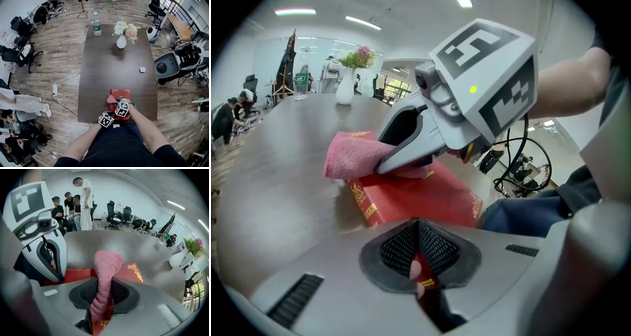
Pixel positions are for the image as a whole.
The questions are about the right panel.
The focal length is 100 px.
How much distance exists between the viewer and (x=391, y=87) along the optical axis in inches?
151.31

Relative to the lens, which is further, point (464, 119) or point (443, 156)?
point (443, 156)

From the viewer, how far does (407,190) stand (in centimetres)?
13.6

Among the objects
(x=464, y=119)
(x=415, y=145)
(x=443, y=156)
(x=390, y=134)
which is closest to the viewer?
(x=464, y=119)

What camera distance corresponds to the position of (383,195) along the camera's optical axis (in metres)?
0.114

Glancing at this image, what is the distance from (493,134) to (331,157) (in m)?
0.187

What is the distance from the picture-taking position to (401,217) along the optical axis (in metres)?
0.103

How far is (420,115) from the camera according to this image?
0.115 metres

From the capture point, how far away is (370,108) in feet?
1.717

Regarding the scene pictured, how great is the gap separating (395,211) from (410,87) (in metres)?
5.932

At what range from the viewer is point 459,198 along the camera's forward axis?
6.48 inches

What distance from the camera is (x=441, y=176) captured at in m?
0.193

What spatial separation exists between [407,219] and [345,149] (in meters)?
0.112

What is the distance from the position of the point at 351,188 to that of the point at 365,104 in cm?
67.0

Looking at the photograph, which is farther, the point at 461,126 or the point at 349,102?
the point at 349,102

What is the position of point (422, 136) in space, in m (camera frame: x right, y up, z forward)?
(0.002, 0.036, 0.111)

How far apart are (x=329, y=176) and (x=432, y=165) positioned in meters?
0.180

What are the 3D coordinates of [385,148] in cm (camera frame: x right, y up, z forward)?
(-4.8, 2.8, 13.2)

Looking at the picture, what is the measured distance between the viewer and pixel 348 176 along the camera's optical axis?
11.1 cm

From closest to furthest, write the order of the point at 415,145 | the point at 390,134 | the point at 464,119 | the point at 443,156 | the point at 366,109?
the point at 464,119, the point at 415,145, the point at 390,134, the point at 443,156, the point at 366,109

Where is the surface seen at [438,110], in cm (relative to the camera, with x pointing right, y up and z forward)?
(2.0, 6.4, 10.1)

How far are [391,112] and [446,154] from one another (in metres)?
0.327

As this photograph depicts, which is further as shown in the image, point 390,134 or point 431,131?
point 390,134
